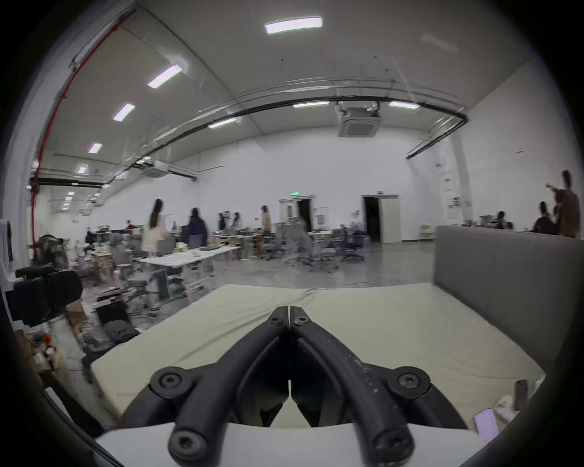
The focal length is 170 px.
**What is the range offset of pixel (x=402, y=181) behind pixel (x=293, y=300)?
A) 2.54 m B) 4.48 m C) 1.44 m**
B)

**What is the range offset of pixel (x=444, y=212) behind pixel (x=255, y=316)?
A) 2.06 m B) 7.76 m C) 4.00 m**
C)

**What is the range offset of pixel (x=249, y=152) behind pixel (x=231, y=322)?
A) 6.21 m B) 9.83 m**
A)

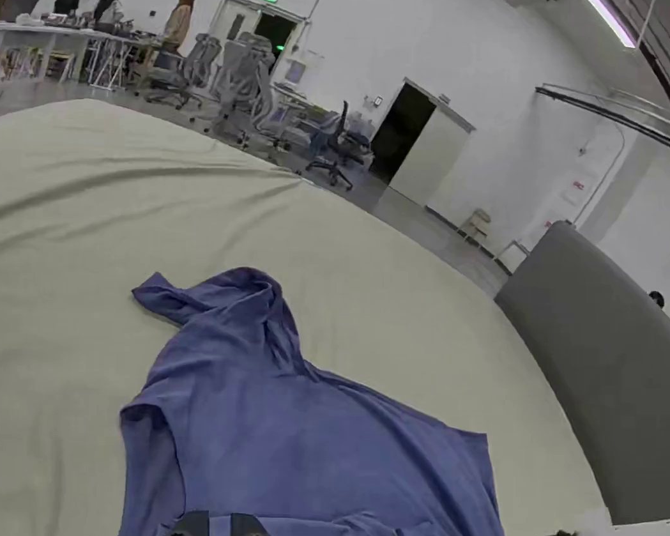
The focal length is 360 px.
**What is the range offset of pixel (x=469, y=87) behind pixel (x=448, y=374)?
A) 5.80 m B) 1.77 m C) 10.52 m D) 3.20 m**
A)

